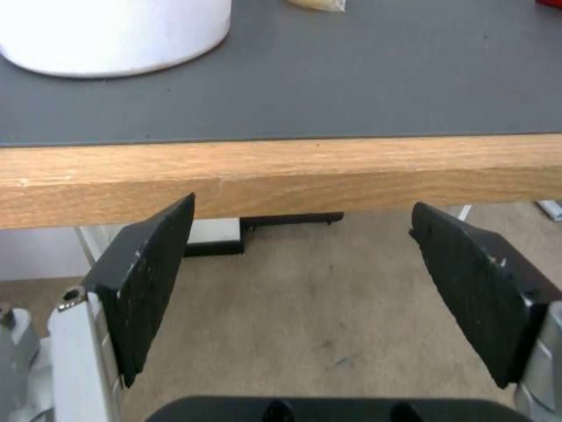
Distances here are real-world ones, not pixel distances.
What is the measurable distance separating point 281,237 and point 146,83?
3.367ft

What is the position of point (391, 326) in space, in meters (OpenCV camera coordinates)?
(0.386, 0.295, 0.979)

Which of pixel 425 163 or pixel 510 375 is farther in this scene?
pixel 425 163

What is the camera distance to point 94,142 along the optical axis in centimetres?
15.6

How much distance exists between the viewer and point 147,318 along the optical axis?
92mm

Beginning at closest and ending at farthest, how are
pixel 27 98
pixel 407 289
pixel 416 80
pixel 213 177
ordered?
pixel 213 177, pixel 27 98, pixel 416 80, pixel 407 289

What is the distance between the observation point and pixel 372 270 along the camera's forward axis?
1.127 m

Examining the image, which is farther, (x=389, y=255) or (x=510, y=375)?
(x=389, y=255)

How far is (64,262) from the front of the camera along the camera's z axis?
102.1cm

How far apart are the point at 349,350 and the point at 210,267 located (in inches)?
21.82

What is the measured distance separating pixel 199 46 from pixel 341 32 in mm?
146

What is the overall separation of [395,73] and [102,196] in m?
0.216

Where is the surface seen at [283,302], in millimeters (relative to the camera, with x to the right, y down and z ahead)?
(15, 242, 1029)

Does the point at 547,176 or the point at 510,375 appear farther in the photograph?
the point at 547,176

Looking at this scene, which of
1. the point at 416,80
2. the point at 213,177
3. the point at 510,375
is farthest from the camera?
the point at 416,80

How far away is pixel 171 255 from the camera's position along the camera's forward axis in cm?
10.8

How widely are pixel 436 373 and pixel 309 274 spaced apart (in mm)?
477

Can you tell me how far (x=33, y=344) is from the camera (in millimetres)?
78

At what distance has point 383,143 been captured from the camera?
16.9 centimetres

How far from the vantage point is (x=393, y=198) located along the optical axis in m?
0.163

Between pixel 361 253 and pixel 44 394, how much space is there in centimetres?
117.5

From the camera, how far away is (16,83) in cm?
19.0

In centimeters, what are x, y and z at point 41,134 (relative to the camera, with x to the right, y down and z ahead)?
(-13.2, -3.2, 15.8)
